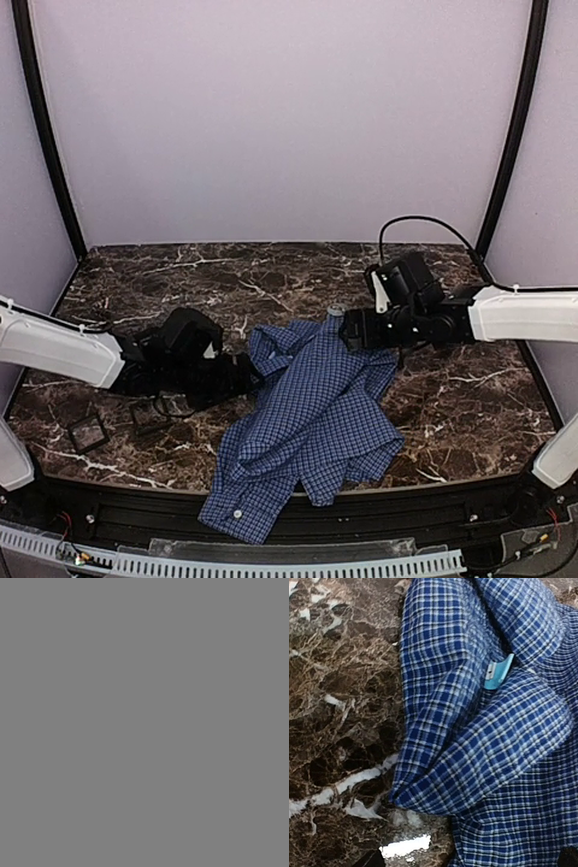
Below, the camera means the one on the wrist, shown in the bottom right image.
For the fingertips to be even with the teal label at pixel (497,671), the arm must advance 0.069 metres.
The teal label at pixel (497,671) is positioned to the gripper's right.
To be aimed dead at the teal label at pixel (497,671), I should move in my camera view up.
